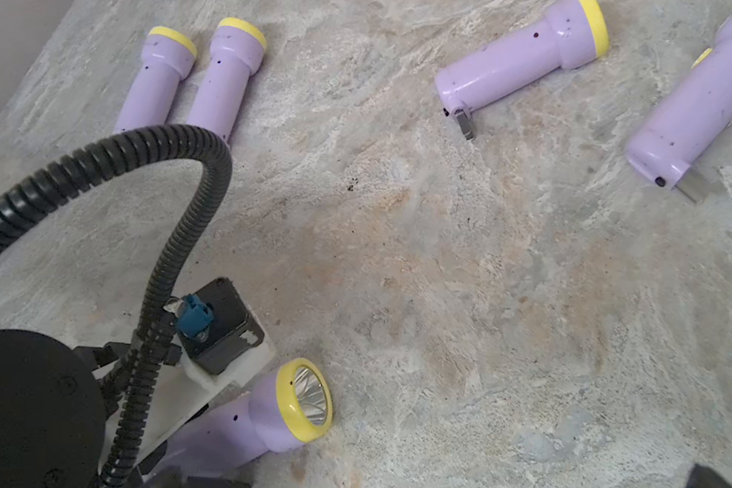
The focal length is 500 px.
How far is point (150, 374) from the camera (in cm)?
21.3
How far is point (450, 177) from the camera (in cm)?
36.7
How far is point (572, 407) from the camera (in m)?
0.280
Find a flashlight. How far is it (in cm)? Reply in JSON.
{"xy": [561, 42], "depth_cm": 34.2}
